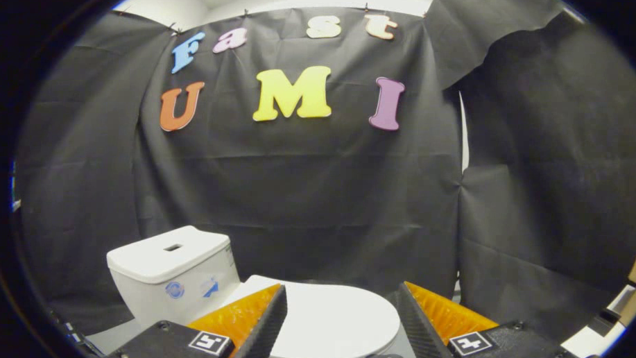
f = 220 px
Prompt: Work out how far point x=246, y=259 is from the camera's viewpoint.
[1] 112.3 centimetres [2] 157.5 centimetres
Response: 1

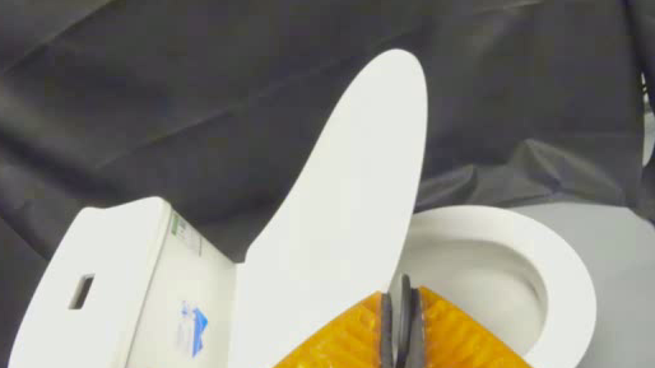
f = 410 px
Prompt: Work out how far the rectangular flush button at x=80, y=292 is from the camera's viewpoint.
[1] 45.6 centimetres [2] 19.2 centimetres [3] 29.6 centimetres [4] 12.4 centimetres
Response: 1

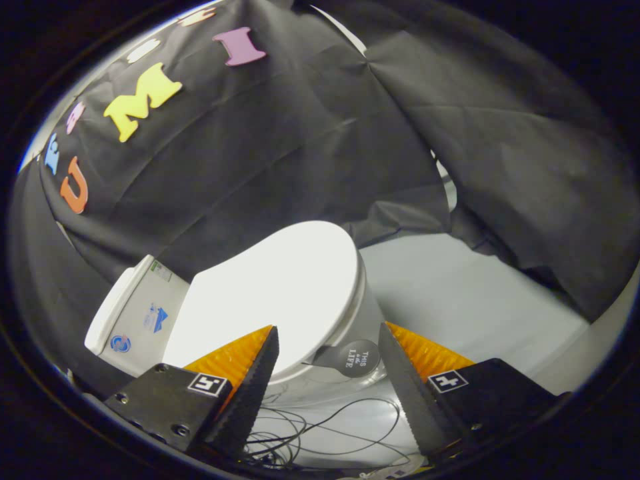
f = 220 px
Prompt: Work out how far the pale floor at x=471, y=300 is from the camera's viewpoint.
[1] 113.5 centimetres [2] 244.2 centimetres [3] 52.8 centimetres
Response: 3

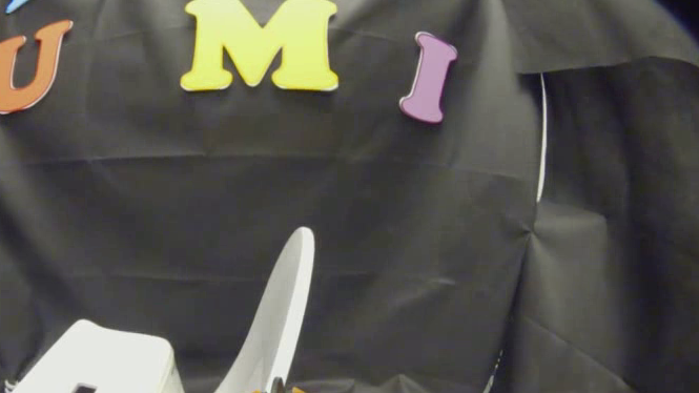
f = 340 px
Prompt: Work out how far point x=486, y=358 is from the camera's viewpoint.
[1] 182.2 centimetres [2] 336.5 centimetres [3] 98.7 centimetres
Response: 3

